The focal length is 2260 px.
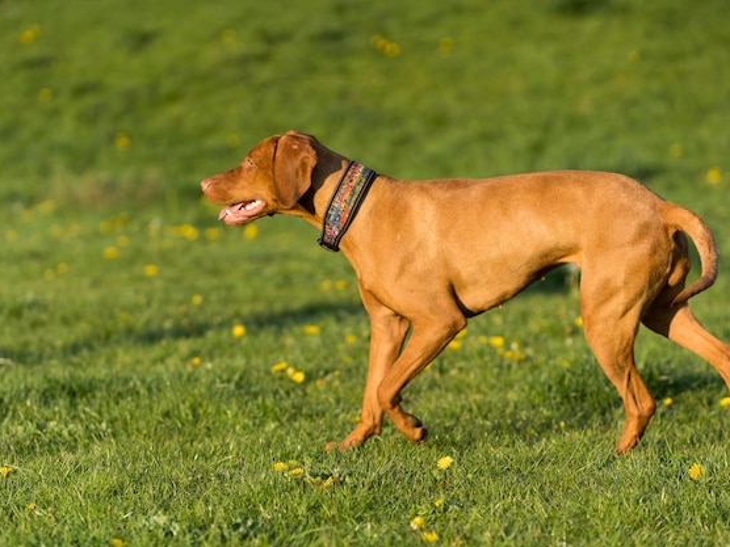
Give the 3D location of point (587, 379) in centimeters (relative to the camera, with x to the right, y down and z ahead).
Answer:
(130, 62, 1320)

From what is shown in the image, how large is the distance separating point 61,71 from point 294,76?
4127 millimetres

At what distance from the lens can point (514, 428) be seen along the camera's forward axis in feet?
39.1

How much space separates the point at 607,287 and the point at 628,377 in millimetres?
703

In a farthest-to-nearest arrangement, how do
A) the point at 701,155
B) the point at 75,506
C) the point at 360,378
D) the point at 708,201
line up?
the point at 701,155
the point at 708,201
the point at 360,378
the point at 75,506

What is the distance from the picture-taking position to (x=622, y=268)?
413 inches

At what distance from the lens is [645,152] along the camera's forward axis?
32440mm

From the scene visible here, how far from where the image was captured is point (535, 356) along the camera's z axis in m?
14.7

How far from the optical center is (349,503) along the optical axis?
336 inches

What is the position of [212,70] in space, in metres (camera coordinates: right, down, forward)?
(-2.69, -3.58, 39.75)

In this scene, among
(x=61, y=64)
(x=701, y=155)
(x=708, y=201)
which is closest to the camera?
(x=708, y=201)

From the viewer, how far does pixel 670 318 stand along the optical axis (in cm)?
1141

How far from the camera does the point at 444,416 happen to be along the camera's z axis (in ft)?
40.8

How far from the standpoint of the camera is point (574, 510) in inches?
336

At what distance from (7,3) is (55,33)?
12.4 ft

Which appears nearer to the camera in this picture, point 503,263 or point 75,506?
point 75,506

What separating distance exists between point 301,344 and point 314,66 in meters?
24.8

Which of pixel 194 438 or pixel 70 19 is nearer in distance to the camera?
pixel 194 438

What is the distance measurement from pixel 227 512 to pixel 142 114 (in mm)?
29074

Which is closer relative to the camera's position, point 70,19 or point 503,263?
point 503,263

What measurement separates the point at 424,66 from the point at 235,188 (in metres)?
29.0

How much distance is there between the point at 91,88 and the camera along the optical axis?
3862 cm

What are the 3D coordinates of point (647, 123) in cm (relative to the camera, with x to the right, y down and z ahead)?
(440, -233, 3519)
